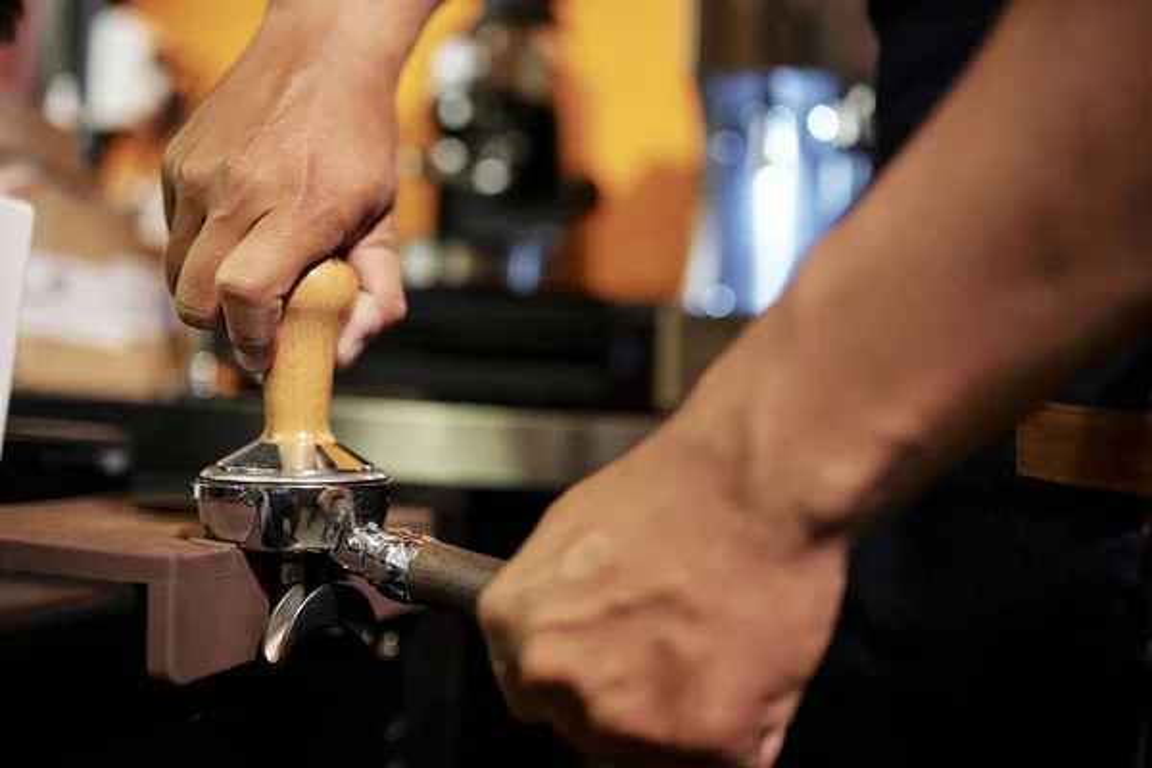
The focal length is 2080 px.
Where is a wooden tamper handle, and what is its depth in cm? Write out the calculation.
Position in the image: (308, 358)
Opposite edges: (287, 457), (333, 258)
Apparent size = √((333 - 287)² + (457 - 258)²) = 204 px
Physical size ≈ 7.0 cm
Distance from the camera = focal length · physical size / apparent size = 2080 · 7.0 / 204 = 71.4 cm
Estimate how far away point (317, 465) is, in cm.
68.4
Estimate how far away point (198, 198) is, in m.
0.729
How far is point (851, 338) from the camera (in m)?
0.547
